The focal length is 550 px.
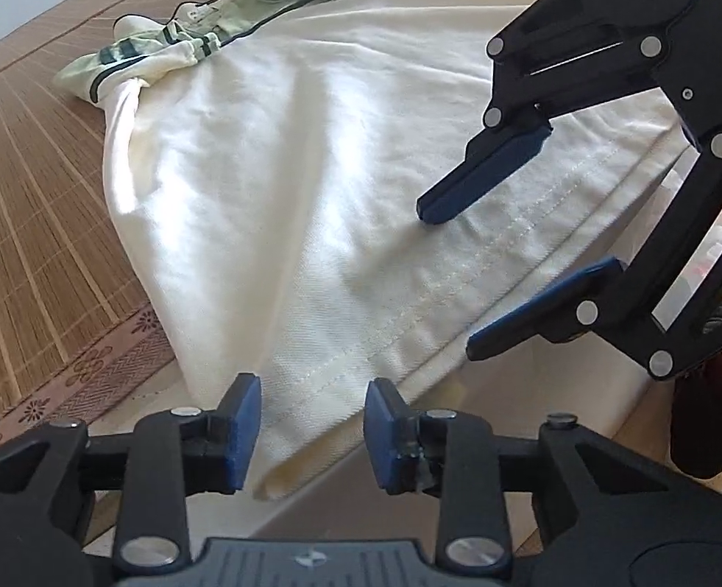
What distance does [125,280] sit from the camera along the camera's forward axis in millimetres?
236

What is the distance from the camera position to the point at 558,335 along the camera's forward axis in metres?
0.17

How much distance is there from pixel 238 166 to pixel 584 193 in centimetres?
16.9

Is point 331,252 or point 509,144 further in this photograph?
point 331,252

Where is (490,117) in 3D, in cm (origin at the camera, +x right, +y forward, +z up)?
(4.6, 18.1, 6.1)

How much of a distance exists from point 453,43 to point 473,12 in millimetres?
49

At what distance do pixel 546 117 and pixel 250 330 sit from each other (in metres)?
0.13

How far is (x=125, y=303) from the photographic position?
226mm

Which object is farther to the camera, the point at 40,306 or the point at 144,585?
the point at 40,306

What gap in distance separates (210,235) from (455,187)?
10.7 cm

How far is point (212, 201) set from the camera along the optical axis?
0.25 metres

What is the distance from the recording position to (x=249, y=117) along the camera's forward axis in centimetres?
30.4

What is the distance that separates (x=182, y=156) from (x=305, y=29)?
0.535 ft

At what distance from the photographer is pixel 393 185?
23.0 cm

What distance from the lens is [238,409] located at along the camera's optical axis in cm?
11.8

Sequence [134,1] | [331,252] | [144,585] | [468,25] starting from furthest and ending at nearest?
1. [134,1]
2. [468,25]
3. [331,252]
4. [144,585]

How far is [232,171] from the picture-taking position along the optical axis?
267mm

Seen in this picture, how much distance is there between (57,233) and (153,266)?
10.9cm

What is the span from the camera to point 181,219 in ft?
0.79

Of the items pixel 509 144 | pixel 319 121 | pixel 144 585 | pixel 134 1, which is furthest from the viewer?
pixel 134 1

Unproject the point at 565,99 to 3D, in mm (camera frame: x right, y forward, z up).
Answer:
(70, 167, 64)

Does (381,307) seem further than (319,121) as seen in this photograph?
No

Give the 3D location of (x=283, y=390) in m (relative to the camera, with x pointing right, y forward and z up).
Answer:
(-0.025, 0.175, -0.032)
